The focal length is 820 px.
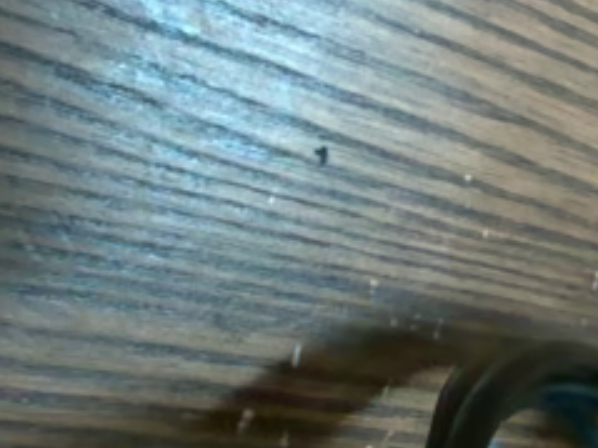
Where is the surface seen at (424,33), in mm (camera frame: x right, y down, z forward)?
(18, -27, 115)

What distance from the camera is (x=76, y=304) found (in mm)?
106

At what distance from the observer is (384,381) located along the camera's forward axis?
0.122 meters

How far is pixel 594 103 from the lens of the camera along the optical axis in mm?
127

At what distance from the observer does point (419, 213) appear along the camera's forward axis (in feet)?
0.392

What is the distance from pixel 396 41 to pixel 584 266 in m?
0.050

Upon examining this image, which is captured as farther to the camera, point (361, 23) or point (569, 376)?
point (569, 376)

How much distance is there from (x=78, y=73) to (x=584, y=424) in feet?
0.320

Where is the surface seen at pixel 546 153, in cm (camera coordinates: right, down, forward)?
(4.0, -1.1, 12.5)

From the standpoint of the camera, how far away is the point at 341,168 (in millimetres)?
115

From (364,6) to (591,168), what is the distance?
4.7 cm

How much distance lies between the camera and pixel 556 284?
130 mm

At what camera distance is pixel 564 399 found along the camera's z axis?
5.26 inches

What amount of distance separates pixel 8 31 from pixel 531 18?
0.236ft

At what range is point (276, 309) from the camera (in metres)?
0.115

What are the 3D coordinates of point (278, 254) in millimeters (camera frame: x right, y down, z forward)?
(-2, 4, 114)

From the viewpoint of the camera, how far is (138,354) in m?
0.110

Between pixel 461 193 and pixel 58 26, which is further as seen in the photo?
pixel 461 193

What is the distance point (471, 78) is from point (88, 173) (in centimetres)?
5.5
